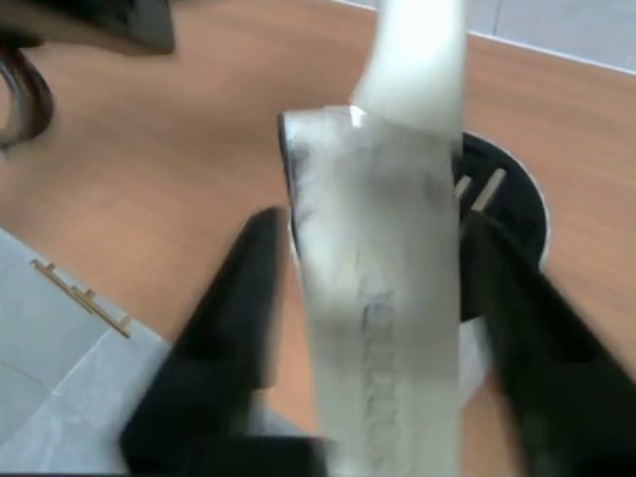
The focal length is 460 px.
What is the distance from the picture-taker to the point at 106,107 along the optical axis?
0.733 metres

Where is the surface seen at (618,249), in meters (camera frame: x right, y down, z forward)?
(0.307, 0.011, 0.453)

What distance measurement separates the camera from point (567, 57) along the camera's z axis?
58.7cm

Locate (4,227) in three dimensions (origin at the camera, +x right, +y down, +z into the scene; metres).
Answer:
(-0.398, -0.013, 0.601)

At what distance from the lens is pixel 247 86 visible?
712 mm

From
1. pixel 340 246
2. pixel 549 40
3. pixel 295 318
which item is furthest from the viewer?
pixel 549 40

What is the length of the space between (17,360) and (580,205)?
120.2 centimetres

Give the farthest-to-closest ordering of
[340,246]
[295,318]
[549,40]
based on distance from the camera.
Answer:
[549,40], [295,318], [340,246]

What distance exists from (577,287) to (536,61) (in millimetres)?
340

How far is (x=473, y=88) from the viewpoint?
0.622 meters

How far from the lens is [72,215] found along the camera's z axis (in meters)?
0.595

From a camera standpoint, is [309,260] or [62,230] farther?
[62,230]

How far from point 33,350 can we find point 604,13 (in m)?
1.290

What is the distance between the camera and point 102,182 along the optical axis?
0.625 metres

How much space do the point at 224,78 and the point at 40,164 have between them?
297mm

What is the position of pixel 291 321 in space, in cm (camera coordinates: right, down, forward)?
(-2.4, 7.5, 41.8)

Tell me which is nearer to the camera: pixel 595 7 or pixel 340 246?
pixel 340 246

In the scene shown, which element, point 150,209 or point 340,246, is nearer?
point 340,246

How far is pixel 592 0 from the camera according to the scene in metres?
0.522

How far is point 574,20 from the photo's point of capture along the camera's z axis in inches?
21.57

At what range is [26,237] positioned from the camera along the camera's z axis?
58.2cm

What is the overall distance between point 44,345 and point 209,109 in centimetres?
80.3

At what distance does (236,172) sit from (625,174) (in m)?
0.466
